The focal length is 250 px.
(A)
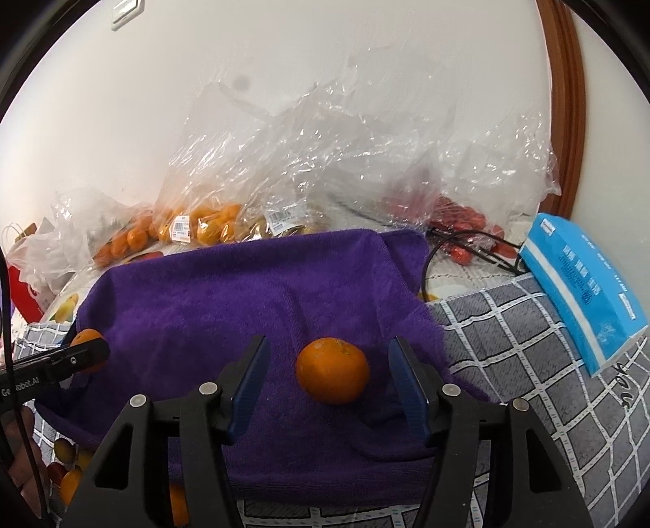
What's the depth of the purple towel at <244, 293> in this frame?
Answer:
8.8 in
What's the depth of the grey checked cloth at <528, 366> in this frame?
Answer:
5.2 in
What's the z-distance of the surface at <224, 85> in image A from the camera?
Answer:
7.9 in
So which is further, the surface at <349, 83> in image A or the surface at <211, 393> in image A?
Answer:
the surface at <349, 83> in image A
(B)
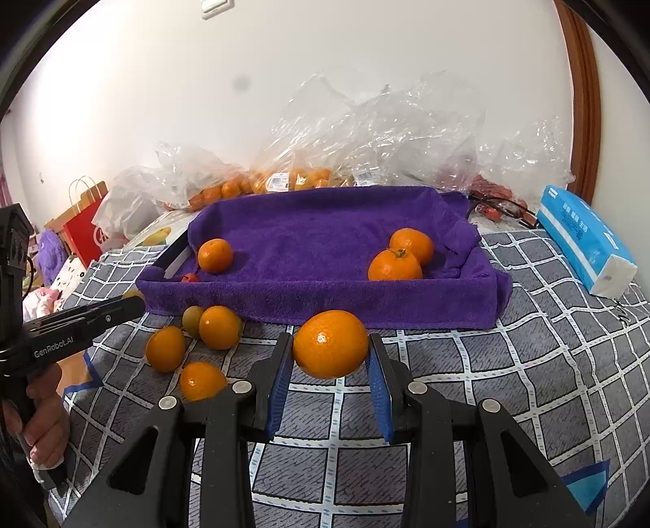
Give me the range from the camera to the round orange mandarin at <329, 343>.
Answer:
4.0 in
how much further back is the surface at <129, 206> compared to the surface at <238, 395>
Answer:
16.2 in
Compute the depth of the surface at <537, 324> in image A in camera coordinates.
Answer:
6.0 in
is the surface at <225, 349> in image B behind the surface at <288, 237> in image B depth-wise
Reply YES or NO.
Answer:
NO
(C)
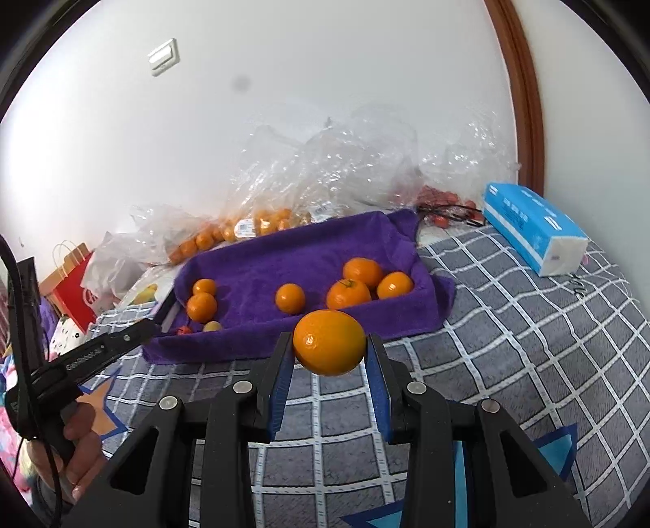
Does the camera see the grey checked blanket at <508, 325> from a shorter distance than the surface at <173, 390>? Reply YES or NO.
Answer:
YES
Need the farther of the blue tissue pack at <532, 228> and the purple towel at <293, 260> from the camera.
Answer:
the purple towel
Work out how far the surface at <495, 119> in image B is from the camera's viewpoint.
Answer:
13.3 in
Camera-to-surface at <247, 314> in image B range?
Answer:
7.5 in
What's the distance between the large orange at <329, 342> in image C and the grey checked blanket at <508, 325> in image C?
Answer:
7.0 in
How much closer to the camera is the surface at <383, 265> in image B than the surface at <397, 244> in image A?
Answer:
2.3 in
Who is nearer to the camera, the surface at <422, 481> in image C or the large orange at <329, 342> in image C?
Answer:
the surface at <422, 481> in image C
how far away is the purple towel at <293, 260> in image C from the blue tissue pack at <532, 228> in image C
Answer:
12.9 in
